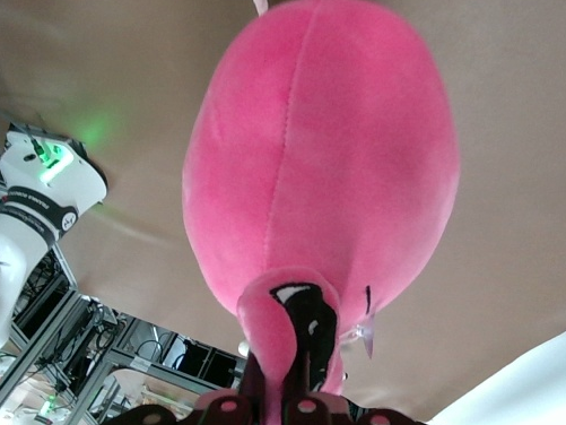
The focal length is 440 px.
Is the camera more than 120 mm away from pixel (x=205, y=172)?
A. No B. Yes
B. Yes
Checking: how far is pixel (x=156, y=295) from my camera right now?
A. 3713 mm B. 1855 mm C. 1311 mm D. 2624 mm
C. 1311 mm
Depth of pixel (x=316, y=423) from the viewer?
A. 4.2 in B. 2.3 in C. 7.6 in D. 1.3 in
A. 4.2 in
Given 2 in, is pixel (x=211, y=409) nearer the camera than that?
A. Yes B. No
B. No
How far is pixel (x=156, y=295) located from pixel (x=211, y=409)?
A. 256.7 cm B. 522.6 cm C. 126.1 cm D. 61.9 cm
C. 126.1 cm
